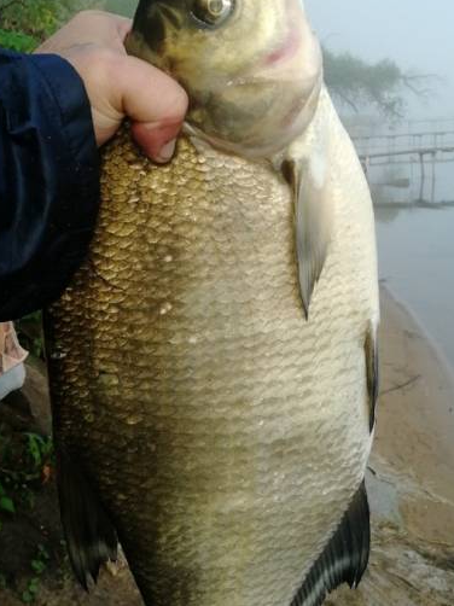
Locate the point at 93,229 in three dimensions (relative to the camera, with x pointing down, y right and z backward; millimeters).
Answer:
(-154, -281, -1439)

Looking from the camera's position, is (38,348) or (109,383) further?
(38,348)

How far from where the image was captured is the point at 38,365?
5117 mm

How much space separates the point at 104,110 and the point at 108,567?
297cm

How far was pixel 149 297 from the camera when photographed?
1.47 meters

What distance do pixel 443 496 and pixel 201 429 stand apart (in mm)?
6476

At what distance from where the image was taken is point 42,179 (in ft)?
4.15

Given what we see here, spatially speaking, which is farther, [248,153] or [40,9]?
[40,9]

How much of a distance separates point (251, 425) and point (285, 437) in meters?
0.10

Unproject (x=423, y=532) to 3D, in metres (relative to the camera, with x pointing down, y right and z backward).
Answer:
(2.15, 1.83, -6.29)

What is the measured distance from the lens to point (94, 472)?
1.61m

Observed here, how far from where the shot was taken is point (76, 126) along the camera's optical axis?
128 centimetres

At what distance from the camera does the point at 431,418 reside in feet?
32.0

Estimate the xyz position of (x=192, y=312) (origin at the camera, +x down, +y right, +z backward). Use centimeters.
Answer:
(2, -7, -146)

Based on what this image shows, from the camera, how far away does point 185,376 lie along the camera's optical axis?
148 cm

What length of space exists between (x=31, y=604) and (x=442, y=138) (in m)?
68.5

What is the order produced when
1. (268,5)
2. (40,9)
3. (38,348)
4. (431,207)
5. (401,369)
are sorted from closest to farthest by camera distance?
(268,5), (38,348), (40,9), (401,369), (431,207)

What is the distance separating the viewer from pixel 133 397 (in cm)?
151

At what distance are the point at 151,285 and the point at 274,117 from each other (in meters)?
0.46

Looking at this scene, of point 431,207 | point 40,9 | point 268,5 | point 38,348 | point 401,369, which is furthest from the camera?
point 431,207

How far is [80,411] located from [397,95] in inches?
2297

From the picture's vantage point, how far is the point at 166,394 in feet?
4.88

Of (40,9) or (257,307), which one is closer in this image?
(257,307)
